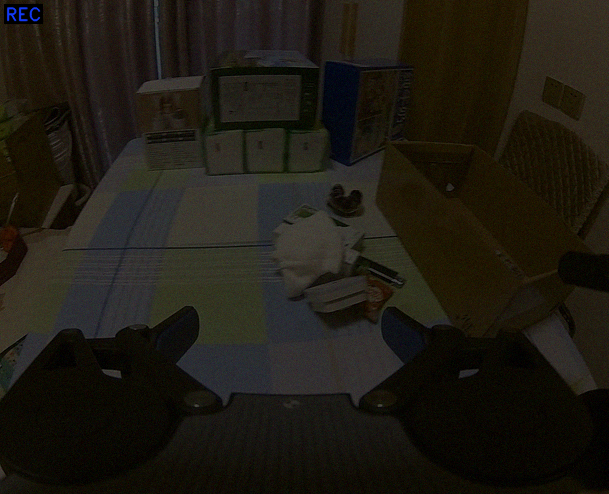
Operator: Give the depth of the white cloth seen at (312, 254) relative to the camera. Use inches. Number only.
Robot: 15.2
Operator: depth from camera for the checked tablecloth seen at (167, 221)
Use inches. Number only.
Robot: 19.5
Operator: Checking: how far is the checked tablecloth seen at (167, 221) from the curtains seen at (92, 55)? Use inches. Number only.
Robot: 52.5
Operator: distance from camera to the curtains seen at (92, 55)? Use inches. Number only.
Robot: 41.3
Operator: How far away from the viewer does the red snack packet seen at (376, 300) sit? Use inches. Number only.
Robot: 15.2
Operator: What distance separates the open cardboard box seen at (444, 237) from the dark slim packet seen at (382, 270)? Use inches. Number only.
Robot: 4.1
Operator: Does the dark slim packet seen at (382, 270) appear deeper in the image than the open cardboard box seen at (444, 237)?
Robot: Yes.
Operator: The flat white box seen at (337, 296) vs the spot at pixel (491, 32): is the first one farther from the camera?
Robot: No.
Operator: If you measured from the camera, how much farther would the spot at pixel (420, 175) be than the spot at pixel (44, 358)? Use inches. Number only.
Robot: 13.6
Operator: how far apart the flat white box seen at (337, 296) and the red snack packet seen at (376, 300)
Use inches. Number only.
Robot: 2.9
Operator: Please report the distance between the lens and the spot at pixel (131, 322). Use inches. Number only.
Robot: 13.4
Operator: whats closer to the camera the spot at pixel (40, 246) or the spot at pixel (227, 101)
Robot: spot at pixel (227, 101)
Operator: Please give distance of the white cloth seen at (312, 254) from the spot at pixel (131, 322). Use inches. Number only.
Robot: 9.8
